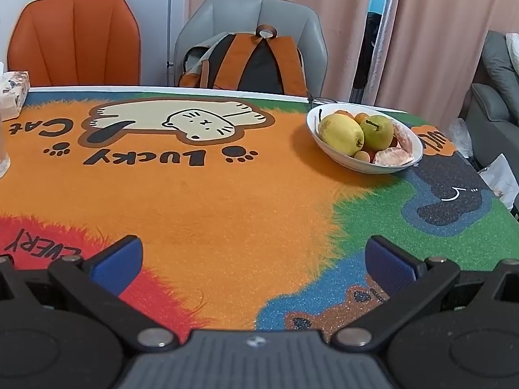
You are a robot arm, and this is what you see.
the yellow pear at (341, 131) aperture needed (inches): 3
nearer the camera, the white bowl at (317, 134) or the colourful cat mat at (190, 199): colourful cat mat
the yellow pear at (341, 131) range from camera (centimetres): 50
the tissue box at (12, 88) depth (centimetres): 52
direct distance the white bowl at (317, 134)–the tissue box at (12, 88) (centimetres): 58
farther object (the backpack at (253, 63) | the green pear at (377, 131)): backpack
